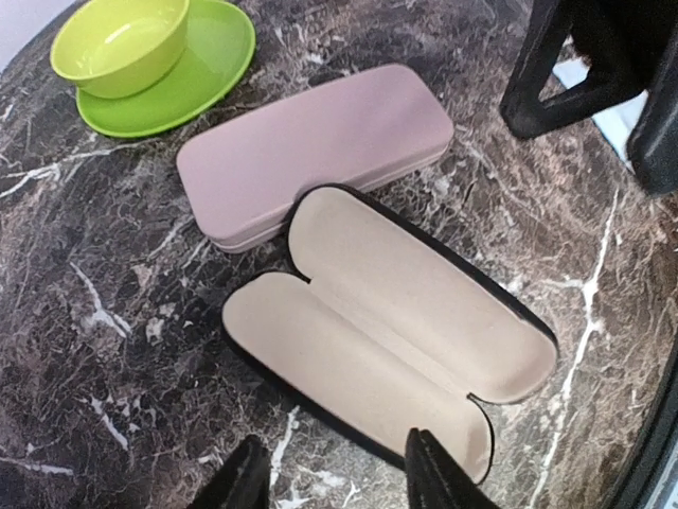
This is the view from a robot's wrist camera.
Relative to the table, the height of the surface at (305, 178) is 3.0 cm.
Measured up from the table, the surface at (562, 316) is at 0.0 cm.
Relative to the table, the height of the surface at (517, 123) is 11.8 cm.
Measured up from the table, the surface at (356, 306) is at 2.5 cm.
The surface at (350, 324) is 2.2 cm above the table.
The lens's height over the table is 20.7 cm.
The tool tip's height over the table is 10.4 cm.
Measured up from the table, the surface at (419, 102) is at 3.1 cm.
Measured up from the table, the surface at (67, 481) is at 0.0 cm.
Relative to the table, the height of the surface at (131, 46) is 1.7 cm.
